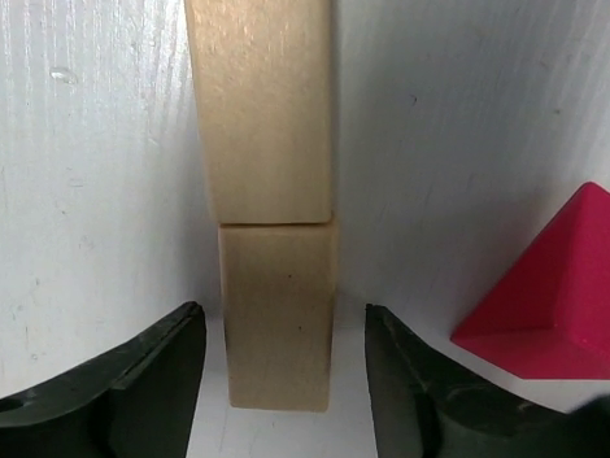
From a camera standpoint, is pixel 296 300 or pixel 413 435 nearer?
pixel 413 435

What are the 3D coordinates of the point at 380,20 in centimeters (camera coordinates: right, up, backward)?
(1.7, 4.7, -11.8)

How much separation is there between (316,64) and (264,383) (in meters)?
0.088

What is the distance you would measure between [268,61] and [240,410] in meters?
0.112

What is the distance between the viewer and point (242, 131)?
0.115 metres

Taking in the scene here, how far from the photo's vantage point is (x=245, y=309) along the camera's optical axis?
134 mm

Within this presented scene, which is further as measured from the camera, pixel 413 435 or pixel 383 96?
pixel 383 96

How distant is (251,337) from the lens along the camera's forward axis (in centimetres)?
13.8

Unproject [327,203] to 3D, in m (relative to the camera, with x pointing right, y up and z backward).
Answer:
(0.005, 0.006, -0.122)

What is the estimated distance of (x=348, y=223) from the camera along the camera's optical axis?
13.8 cm

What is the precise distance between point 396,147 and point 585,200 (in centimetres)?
4.9

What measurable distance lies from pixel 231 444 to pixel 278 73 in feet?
0.416

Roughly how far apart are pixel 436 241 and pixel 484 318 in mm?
25

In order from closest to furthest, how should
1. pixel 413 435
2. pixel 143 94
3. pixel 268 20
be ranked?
pixel 413 435, pixel 268 20, pixel 143 94

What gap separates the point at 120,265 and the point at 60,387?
66mm

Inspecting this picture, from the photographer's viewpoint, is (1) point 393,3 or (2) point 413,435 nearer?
(2) point 413,435

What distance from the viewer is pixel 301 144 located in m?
0.116

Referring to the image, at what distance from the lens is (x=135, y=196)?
13.7 cm

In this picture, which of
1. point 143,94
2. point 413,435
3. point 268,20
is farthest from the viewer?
point 143,94

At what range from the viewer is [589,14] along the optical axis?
0.379 feet

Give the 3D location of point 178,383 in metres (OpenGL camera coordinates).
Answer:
(-0.029, -0.036, -0.116)

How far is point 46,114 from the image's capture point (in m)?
0.130

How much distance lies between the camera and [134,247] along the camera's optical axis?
14.4 cm
